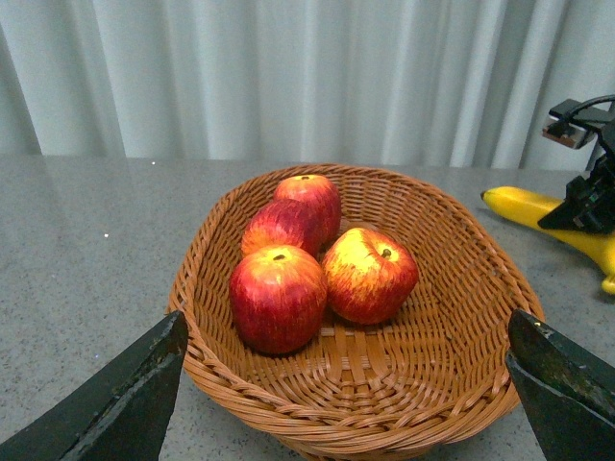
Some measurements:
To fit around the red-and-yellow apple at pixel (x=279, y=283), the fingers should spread 6 centimetres.
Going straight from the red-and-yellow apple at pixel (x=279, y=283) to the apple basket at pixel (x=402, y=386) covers 10 centimetres.
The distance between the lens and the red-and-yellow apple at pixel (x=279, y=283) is 24 centimetres.
